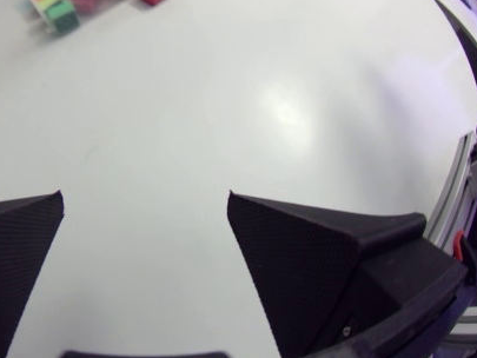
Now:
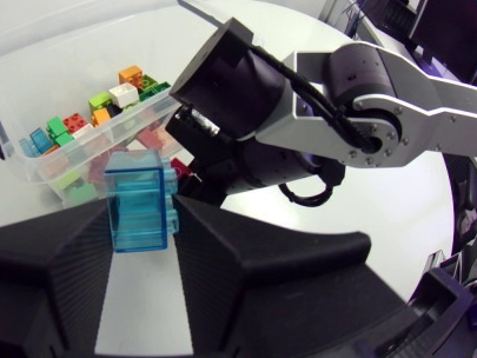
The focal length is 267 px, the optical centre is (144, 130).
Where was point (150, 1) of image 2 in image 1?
out of view
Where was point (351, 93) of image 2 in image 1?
out of view
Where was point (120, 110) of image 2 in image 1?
out of view
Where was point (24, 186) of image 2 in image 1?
[16, 26]
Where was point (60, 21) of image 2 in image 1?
out of view
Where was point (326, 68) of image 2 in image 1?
out of view
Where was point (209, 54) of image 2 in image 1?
out of view
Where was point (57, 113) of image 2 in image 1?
out of view
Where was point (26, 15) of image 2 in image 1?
out of view
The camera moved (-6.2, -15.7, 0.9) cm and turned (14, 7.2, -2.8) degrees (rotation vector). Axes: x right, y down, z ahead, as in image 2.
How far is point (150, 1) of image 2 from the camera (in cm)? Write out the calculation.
In image 1: out of view, so can't triangulate
Estimated depth ~ 35.3 cm
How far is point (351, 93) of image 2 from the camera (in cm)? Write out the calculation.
In image 1: out of view, so can't triangulate
Estimated depth ~ 11.9 cm
